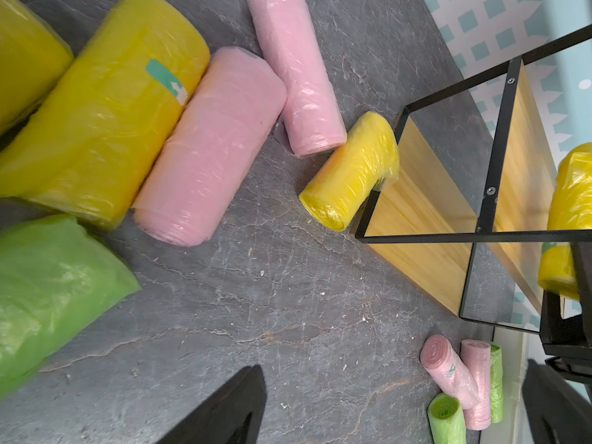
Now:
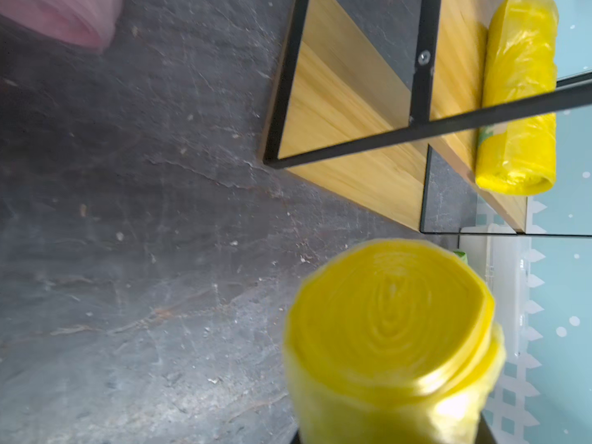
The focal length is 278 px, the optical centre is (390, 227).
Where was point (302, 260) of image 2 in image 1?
[363, 319]
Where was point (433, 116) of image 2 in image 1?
[494, 229]
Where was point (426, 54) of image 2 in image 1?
[492, 188]
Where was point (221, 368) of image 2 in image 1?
[291, 397]
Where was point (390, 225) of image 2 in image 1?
[434, 304]
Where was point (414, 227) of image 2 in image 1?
[454, 311]
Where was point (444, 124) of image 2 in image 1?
[504, 236]
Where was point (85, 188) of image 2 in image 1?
[254, 237]
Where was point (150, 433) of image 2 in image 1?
hidden
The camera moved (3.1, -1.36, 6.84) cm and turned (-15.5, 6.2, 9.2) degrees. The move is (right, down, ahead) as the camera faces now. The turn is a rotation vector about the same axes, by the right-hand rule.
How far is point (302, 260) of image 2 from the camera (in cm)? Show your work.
Same point in image 1: (363, 319)
Lens distortion: small, but non-square pixels can throw off triangulation
Depth by eye ≈ 29.3 cm
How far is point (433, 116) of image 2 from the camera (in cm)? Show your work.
Same point in image 1: (494, 229)
Lens distortion: small, but non-square pixels can throw off triangulation
Depth by eye ≈ 15.1 cm
